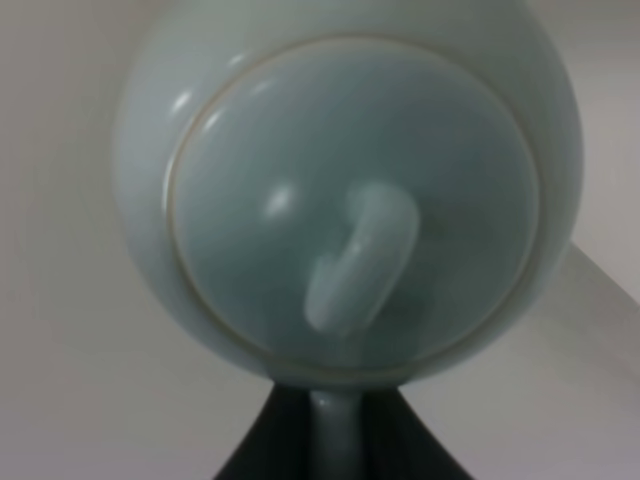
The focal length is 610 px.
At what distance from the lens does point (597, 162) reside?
23.4 centimetres

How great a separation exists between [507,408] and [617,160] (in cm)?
12.8

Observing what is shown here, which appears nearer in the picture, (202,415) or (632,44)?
(632,44)

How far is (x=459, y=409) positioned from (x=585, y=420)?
6.4cm

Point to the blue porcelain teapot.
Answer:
(350, 190)

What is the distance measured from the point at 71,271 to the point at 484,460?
8.19 inches

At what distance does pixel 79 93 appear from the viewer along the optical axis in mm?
238

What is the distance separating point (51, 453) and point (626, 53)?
27.5 cm

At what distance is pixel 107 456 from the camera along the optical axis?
0.277 m

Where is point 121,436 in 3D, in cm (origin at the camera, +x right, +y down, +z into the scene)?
(-8.9, 9.0, 27.6)

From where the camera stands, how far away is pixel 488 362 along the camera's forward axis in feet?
0.938

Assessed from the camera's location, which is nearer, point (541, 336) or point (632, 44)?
point (632, 44)

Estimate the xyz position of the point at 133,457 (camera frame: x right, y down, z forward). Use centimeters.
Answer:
(-8.3, 9.9, 27.7)

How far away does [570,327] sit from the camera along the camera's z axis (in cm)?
28.8

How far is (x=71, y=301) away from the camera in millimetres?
263

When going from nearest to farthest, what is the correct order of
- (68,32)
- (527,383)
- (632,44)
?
1. (632,44)
2. (68,32)
3. (527,383)

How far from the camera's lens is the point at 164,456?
27.6 centimetres

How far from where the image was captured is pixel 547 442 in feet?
0.971
